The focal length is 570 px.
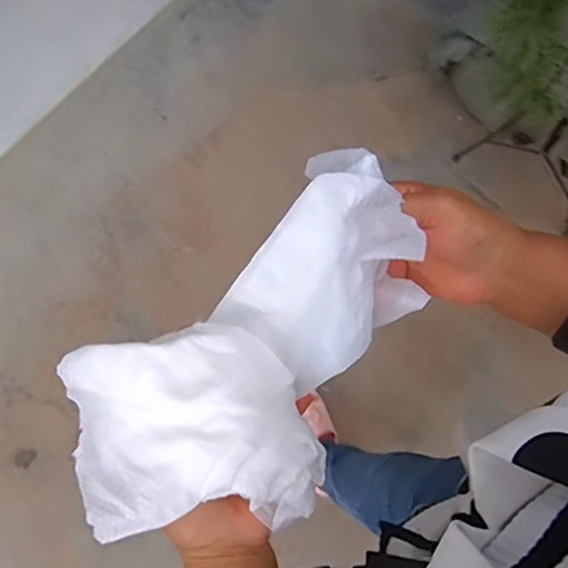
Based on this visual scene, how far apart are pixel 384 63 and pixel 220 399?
63.03 inches

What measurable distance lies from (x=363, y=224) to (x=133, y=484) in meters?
0.210

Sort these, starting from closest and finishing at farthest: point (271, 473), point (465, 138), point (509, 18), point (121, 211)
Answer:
point (271, 473) → point (509, 18) → point (121, 211) → point (465, 138)

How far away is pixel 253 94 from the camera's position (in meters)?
1.758

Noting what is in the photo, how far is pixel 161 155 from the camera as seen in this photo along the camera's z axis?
1.702 meters

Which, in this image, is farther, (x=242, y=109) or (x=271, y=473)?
(x=242, y=109)

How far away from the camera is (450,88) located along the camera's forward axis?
5.607ft

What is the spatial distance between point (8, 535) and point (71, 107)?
1.153m

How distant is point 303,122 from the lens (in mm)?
1768

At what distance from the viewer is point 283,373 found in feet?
1.287

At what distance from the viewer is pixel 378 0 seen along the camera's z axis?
5.656ft

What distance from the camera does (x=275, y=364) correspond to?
39.1 centimetres

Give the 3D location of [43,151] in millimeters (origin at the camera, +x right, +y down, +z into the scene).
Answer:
(-697, -385, 1643)

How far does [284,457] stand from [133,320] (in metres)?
1.189

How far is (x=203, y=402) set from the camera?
0.348 metres

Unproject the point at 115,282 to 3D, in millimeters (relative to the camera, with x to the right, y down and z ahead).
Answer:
(-451, -3, 1517)

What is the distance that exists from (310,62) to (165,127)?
49.0cm

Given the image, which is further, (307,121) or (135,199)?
(307,121)

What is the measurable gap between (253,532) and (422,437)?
3.500 ft

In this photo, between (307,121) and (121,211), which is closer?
(121,211)

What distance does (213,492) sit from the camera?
1.122 feet

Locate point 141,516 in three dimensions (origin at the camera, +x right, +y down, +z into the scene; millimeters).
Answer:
(-83, 135, 329)

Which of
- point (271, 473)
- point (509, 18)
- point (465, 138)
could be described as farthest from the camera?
point (465, 138)
